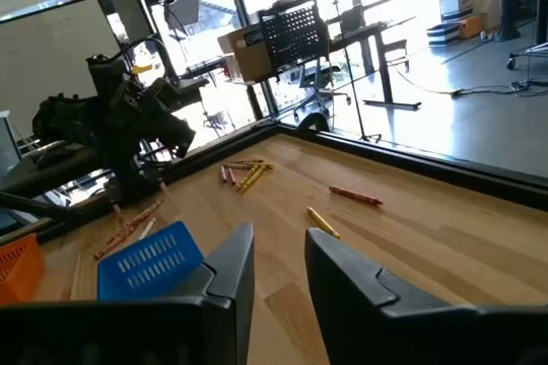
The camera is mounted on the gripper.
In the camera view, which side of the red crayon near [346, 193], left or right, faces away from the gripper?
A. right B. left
A
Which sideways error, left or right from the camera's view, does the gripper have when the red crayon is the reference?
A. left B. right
A
